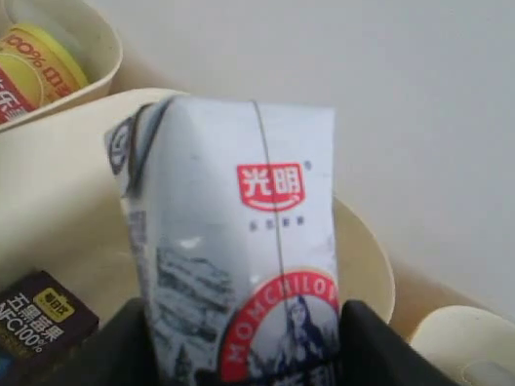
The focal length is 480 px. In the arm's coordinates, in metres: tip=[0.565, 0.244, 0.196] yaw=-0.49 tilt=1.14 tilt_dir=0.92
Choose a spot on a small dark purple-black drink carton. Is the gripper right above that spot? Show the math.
Small dark purple-black drink carton: at (9, 339)
Where the gripper would land: (249, 332)
Error right in the image ~ -0.075 m
Error up in the image ~ 0.066 m
Image right, in the arm's axes = (cos(yaw), sin(yaw)) = (cos(-0.49), sin(-0.49)) = (0.882, -0.471)
Image up, in the arm's axes = (-sin(yaw), cos(yaw)) = (0.471, 0.882)
Move = error right * image right + error up * image up = -0.075 * (0.882, -0.471) + 0.066 * (0.471, 0.882) = (-0.035, 0.094) m
Target = tip + move = (0.565, 0.244) + (-0.035, 0.094) = (0.530, 0.338) m
Distance to move = sqrt((-0.035)**2 + 0.094**2) = 0.100 m
Lined up (within 0.02 m)? 0.100 >= 0.02, so no
